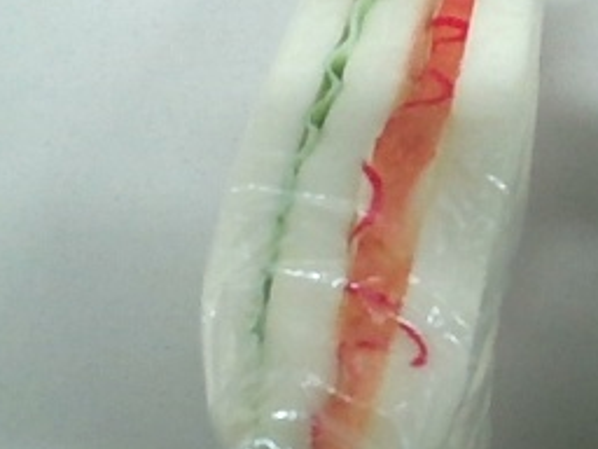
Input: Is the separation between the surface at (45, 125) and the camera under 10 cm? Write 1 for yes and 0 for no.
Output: 0
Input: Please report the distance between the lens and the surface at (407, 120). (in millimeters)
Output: about 151 mm
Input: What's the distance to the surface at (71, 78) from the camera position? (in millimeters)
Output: about 258 mm
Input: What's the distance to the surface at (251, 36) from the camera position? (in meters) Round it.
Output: about 0.24 m
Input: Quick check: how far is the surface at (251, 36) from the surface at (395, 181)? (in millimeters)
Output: about 111 mm
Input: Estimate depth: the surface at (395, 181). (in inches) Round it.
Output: about 6 in
